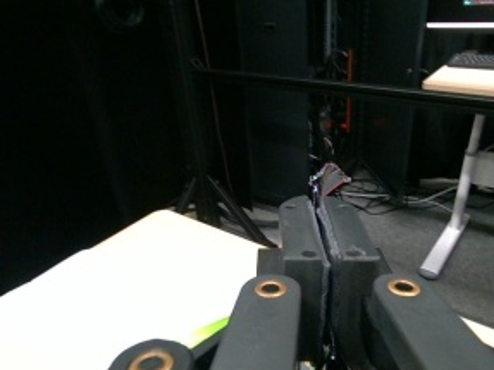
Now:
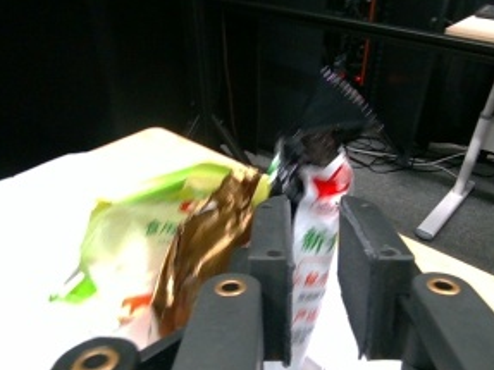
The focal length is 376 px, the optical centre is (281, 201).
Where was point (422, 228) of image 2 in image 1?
[425, 267]
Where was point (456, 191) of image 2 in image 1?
[453, 226]
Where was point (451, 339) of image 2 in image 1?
on the gripper
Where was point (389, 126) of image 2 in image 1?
[379, 167]
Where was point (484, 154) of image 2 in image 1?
[475, 187]
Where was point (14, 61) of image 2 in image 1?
[17, 148]
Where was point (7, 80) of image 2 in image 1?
[11, 167]
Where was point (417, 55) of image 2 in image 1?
[397, 102]
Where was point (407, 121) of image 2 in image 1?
[395, 162]
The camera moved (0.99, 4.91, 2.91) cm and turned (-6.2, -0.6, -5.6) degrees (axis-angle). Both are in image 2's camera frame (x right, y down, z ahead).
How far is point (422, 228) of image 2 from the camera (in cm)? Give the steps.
In image 1: (425, 267)
Lens distortion: small
With the camera's turn undone = (425, 267) rotated by (6.2, 0.6, 5.6) degrees = (422, 240)
Parallax in y = 240 − 228 = 12 px
Pixels from centre = 240 − 201 = 39 px
Depth = (focal length × move down − pixels from centre × move ahead) / parallax = (376 × 4.91 − 39 × 2.91) / 12 = (1846.16 − 113.49) / 12 = 1732.67 / 12 = 144.4 cm
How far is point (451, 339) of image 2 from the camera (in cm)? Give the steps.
In image 1: it moves with the camera, so can't triangulate
Depth ≈ 5.6 cm
